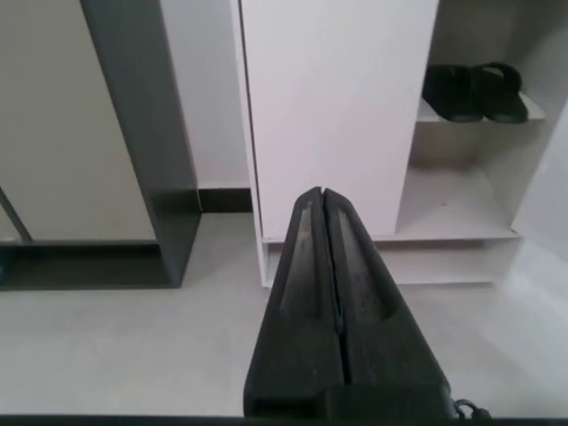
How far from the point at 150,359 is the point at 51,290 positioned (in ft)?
1.06

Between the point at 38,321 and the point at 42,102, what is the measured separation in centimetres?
50.2

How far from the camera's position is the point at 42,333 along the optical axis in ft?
2.78

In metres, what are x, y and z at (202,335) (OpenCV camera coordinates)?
(-0.173, 0.258, 0.828)

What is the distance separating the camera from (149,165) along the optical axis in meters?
0.75

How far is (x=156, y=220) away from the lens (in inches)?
31.16

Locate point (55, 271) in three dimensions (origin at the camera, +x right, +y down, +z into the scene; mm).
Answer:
(-536, 137, 924)

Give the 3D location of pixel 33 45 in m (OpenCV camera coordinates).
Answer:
(-0.363, -0.242, 0.581)

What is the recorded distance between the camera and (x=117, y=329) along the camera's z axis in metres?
0.85

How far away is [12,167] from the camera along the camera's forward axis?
714mm

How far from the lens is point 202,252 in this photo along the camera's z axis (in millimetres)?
1002

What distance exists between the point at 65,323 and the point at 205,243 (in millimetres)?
357

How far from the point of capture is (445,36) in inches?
33.11

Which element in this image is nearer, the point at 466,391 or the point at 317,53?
the point at 317,53

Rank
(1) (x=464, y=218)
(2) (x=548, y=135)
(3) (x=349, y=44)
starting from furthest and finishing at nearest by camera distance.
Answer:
(1) (x=464, y=218), (2) (x=548, y=135), (3) (x=349, y=44)

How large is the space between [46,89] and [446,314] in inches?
34.00

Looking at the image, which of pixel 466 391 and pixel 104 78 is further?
pixel 466 391

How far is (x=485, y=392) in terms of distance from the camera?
0.73 m

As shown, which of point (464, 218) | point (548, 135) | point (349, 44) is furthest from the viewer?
point (464, 218)

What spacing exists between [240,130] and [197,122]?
0.11 m

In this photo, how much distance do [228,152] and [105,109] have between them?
41.7cm

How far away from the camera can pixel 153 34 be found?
30.67 inches
